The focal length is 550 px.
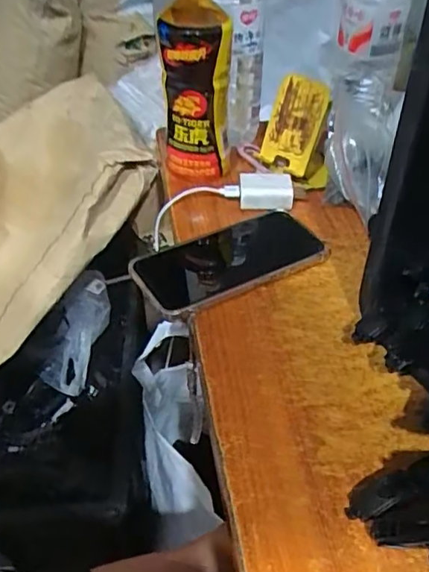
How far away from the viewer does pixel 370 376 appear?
16.01 inches

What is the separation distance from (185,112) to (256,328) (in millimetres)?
242

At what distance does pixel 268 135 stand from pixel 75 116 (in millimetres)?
317

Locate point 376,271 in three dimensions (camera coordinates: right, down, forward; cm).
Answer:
(12.4, -1.1, 41.6)

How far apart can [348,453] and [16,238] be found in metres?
0.60

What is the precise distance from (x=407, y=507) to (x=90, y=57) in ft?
4.25

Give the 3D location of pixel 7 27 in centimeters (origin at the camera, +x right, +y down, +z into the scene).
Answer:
(-43.6, -54.2, 128.4)

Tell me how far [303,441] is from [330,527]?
6.3 centimetres

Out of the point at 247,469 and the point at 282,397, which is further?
the point at 282,397

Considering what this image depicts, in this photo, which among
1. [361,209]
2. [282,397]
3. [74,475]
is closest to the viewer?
[282,397]

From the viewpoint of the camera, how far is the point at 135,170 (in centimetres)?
73.8

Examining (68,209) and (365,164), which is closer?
(365,164)

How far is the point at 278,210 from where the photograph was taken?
0.57 meters

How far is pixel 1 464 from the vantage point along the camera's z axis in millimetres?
747

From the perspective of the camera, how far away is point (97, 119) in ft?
2.57

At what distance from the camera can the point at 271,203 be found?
0.57 m

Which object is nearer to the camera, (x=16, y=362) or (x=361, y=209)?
(x=361, y=209)

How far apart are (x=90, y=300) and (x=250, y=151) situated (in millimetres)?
364

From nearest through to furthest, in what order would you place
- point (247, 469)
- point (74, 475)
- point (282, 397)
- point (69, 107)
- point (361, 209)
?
point (247, 469) < point (282, 397) < point (361, 209) < point (74, 475) < point (69, 107)

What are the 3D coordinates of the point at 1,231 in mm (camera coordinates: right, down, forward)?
(-293, -72, 802)

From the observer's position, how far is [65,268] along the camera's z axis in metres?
0.72

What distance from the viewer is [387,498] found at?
0.31 metres

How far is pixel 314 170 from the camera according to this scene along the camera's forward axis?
0.63 metres
